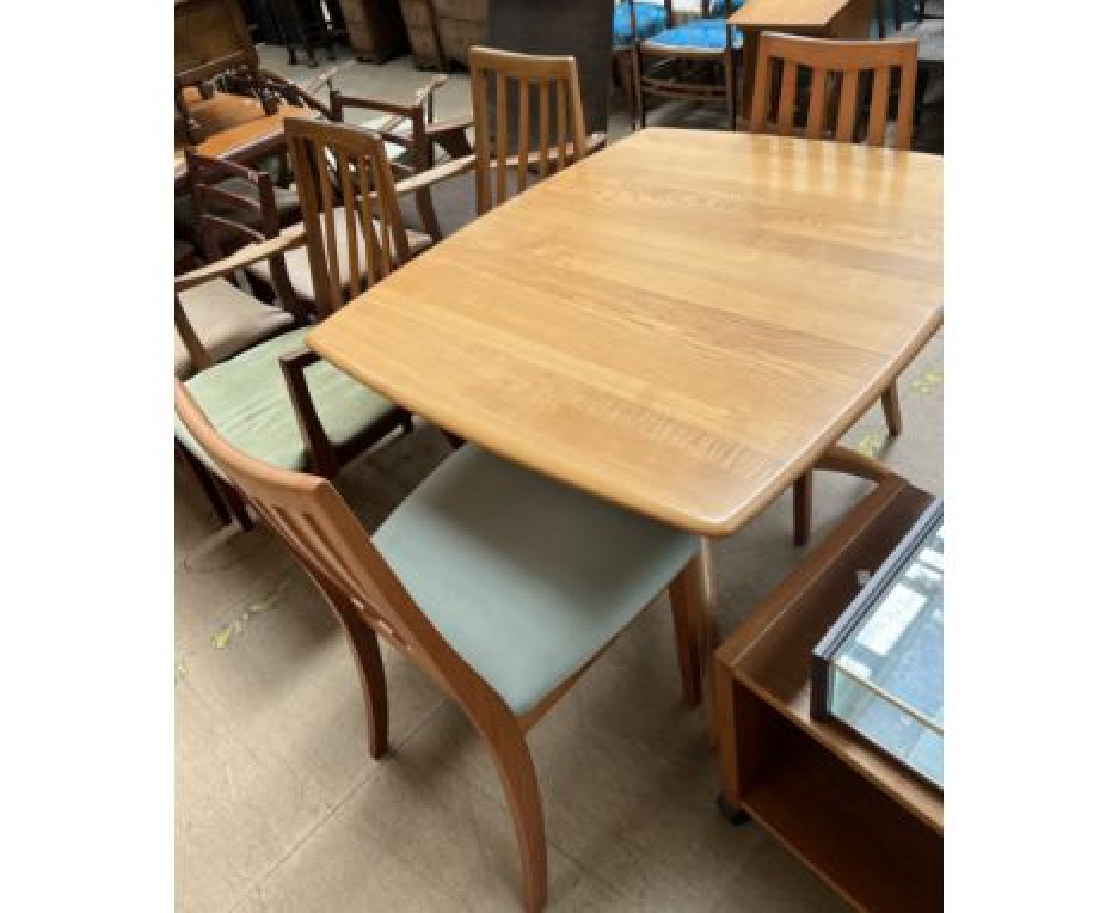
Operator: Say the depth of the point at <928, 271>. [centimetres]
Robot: About 138.6 centimetres.
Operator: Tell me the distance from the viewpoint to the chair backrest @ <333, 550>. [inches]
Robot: About 42.2 inches.
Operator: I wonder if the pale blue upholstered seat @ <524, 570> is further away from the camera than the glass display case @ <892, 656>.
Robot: Yes.
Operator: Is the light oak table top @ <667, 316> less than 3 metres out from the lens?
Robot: Yes.
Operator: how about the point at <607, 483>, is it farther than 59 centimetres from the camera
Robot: Yes.
